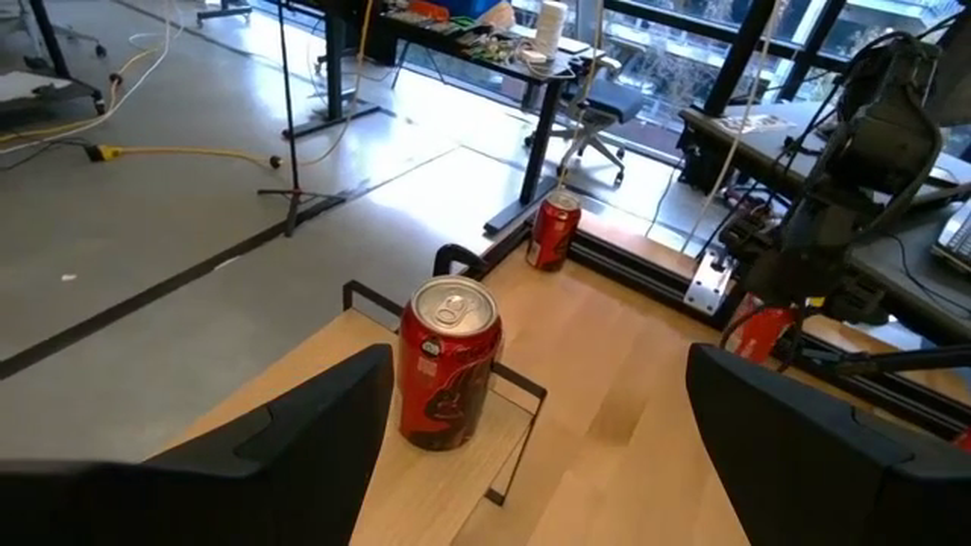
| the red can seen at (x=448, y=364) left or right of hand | Left |
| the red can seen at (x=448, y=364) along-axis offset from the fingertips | 6.6 inches |
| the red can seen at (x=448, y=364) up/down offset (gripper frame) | 3.8 inches down |
